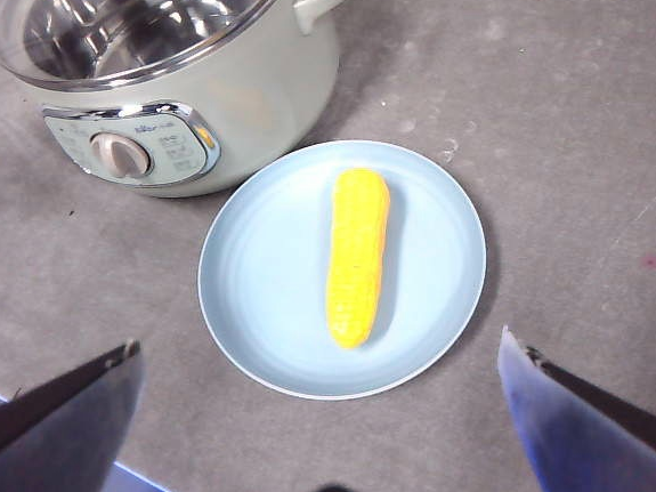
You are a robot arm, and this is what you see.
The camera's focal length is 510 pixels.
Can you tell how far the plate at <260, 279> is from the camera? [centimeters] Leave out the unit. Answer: 37.7
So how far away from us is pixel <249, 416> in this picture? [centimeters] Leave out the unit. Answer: 33.4
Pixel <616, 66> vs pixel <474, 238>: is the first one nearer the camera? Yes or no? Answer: no
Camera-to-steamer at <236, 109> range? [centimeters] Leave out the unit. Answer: 35.3
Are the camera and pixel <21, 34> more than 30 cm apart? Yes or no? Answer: yes
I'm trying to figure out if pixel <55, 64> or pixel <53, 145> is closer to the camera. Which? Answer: pixel <55, 64>
